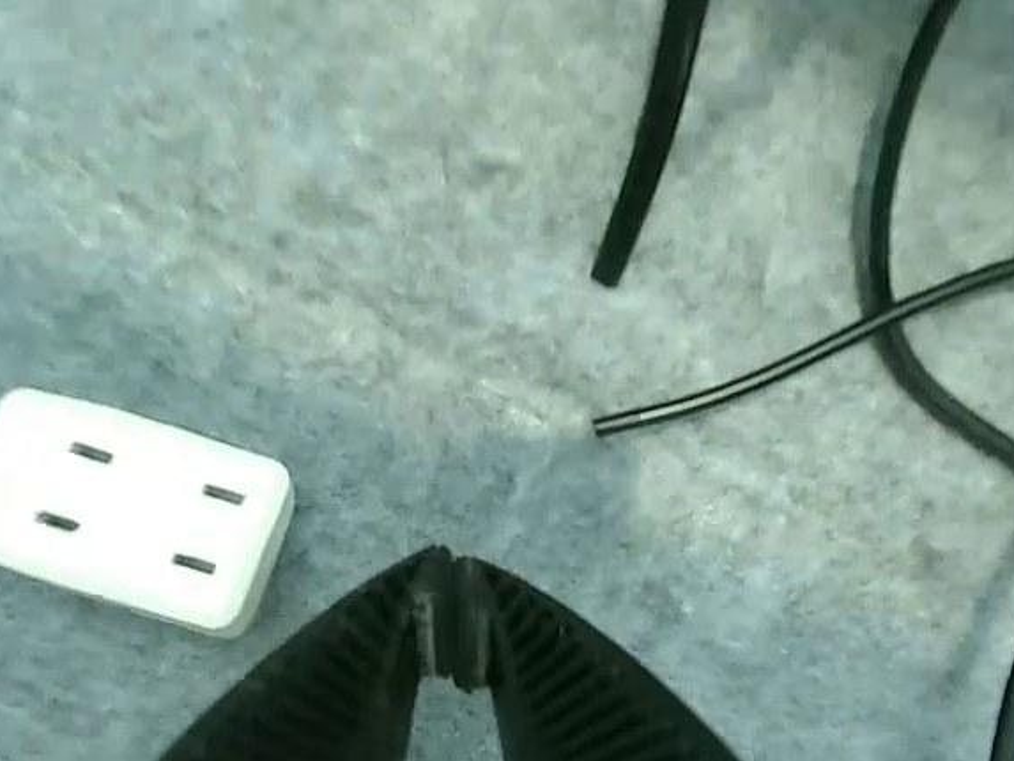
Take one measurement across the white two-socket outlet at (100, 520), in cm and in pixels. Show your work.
Physical size ≈ 3.1 cm
Opposite edges: (78, 592), (134, 414)
Apparent size = √((134 − 78)² + (592 − 414)²) = 187 px
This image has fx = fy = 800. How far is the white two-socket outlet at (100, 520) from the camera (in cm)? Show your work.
Depth = focal length × physical size / apparent size = 800 × 3.1 / 187 = 13.3 cm
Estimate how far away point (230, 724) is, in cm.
8.7
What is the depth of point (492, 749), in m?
0.17
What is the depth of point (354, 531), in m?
0.15
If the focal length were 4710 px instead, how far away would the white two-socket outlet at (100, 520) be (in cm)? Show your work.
Depth = focal length × physical size / apparent size = 4710 × 3.1 / 187 = 78.1 cm
